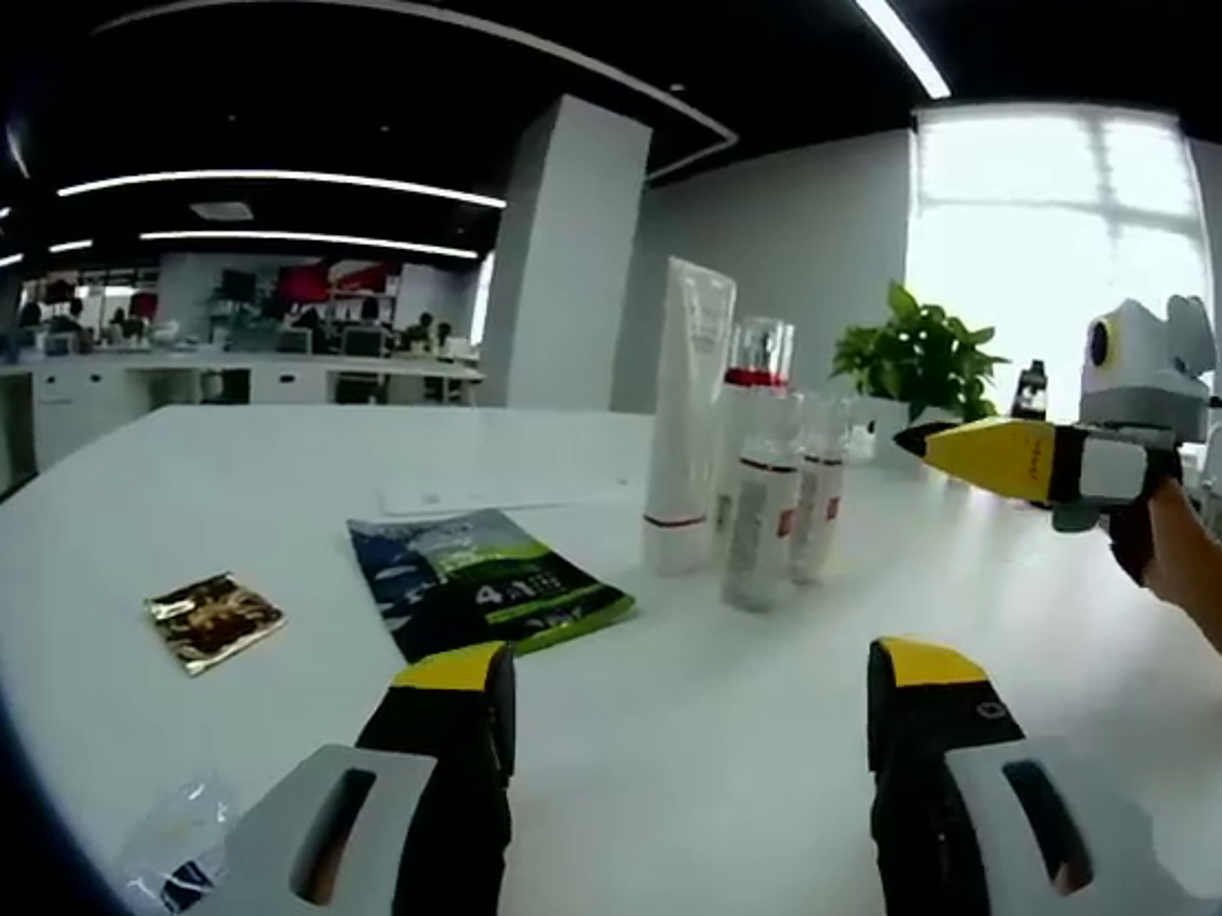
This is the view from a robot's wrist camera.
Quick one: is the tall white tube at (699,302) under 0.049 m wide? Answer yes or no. yes
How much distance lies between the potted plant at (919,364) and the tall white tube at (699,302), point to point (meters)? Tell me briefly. 0.706 m
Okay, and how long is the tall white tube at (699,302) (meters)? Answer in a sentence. It comes to about 0.183 m.
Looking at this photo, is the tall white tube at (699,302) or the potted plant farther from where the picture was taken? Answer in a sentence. The potted plant sits farther back.
